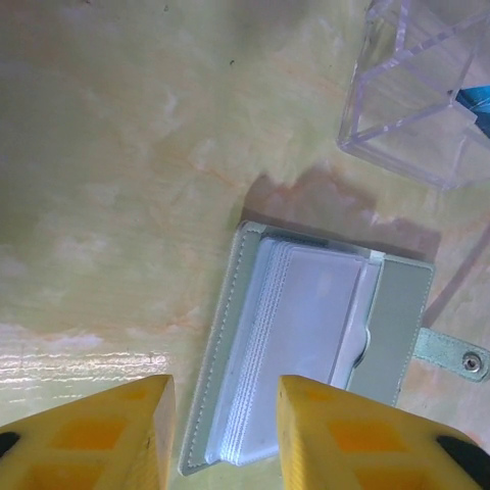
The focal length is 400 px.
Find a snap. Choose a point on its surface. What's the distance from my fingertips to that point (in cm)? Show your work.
Where the fingertips would meet: at (225, 370), depth ≈ 9.5 cm
Snap: at (452, 355), depth ≈ 24.7 cm
Ahead = object depth - fingertip depth = 24.7 - 9.5 = 15.2 cm
Right of the fingertips ≈ 14.3 cm
Down from the fingertips ≈ 3.9 cm
Distance = √(ahead² + right² + down²) = √(15.2² + 14.3² + 3.9²) = 21.2 cm
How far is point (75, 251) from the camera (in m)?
0.123
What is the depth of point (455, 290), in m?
0.285
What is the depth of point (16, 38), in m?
0.102
